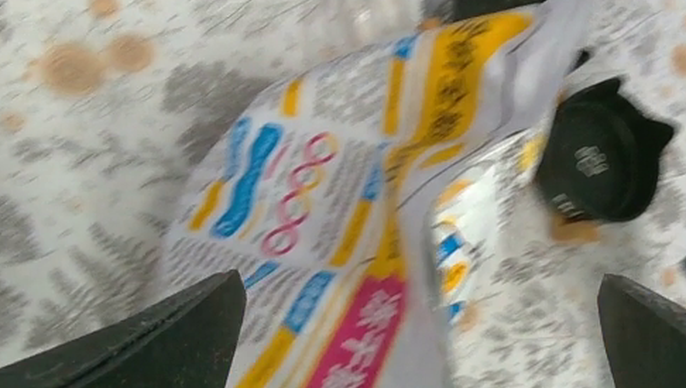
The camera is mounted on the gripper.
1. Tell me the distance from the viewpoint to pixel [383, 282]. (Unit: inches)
11
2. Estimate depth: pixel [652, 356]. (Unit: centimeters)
11
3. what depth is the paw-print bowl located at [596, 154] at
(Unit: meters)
0.56
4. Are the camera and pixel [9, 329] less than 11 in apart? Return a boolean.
False
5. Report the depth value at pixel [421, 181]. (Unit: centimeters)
25
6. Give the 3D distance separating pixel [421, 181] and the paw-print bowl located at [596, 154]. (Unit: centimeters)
38
